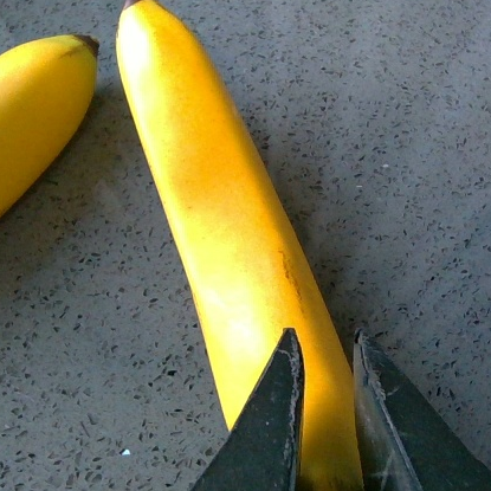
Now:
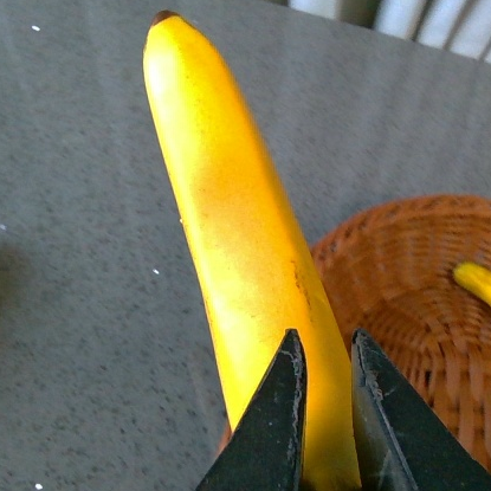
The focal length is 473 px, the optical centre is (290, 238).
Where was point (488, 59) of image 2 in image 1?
out of view
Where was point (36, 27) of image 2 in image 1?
out of view
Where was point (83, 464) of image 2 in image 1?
[193, 437]
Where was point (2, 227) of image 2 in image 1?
hidden
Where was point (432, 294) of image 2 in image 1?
out of view
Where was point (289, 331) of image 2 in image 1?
on the gripper
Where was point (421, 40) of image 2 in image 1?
out of view
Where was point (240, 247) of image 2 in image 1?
moved
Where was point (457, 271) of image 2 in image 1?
out of view
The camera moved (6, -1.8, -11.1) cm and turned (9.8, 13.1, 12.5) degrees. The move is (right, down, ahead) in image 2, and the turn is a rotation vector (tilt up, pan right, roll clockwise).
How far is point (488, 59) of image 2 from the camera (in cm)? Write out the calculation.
In image 1: out of view, so can't triangulate
Depth by eye: about 50.2 cm
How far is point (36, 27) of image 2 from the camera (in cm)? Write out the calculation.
In image 1: out of view, so can't triangulate
Depth by eye: about 43.7 cm
